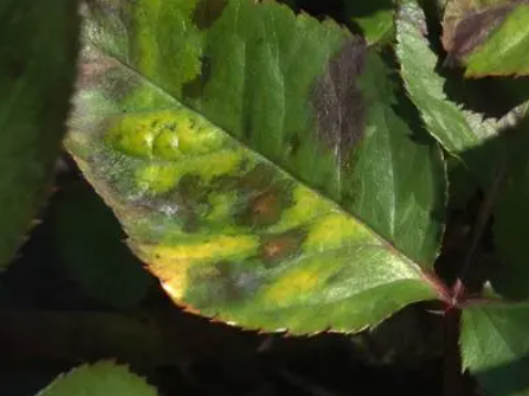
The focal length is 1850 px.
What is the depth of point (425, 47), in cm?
21.5
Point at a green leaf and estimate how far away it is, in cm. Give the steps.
Pixel: (256, 159)
Edge pixels: (91, 23), (432, 298)
Size in the image = sqrt((432 - 91)^2 + (298 - 23)^2) = 438 px
Physical size: about 4.9 cm
Depth = focal length * physical size / size in the image = 1850 * 4.9 / 438 = 20.7 cm
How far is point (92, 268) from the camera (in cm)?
24.2
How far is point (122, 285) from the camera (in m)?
0.24
